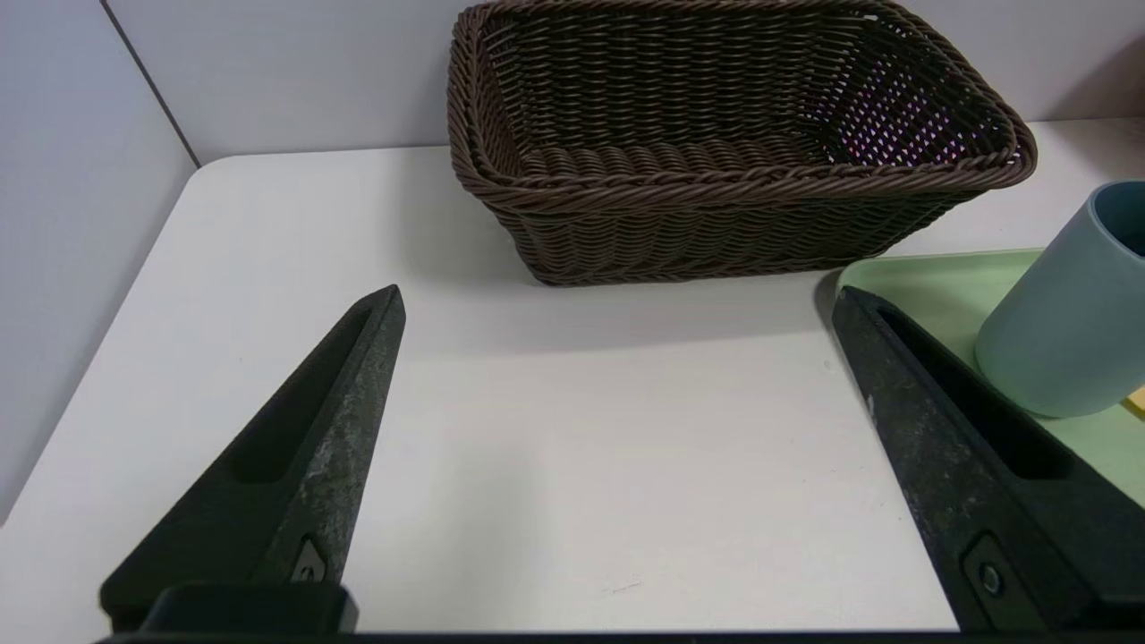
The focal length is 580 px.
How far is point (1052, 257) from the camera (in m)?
0.261
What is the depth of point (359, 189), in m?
0.412
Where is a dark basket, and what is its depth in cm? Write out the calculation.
Position in the image: (715, 179)
Opposite edges: (449, 143), (1035, 143)
Span in the image = 1035 − 449 = 586 px
Real span ≈ 28.9 cm
Distance from the camera = focal length × real span / span in the image = 580 × 28.9 / 586 = 28.6 cm
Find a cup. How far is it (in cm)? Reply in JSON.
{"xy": [1069, 313], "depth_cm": 25.4}
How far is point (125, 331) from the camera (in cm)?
32.9
